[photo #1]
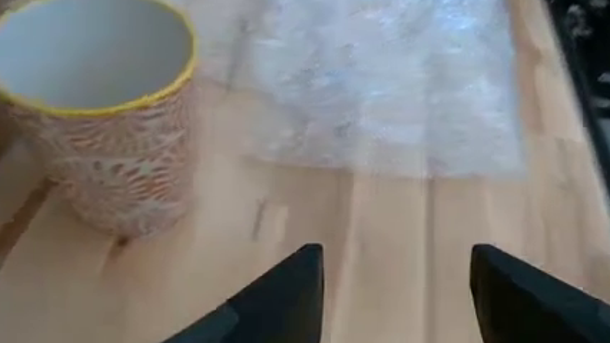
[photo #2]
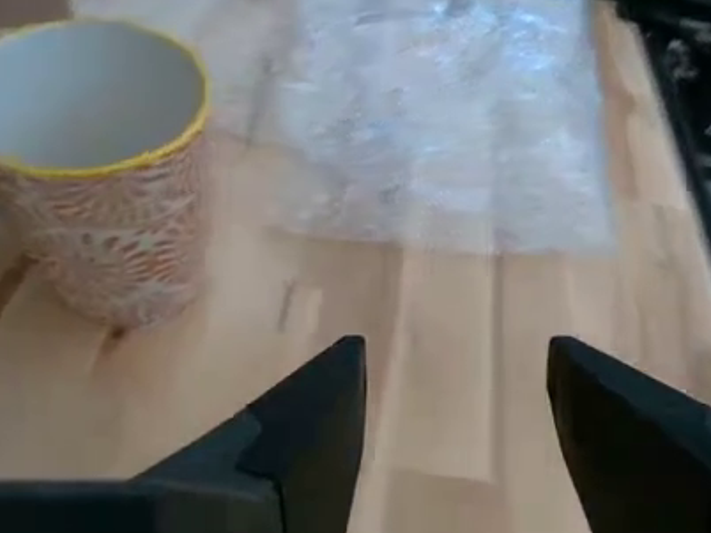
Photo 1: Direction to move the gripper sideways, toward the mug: left.
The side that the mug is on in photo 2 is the left.
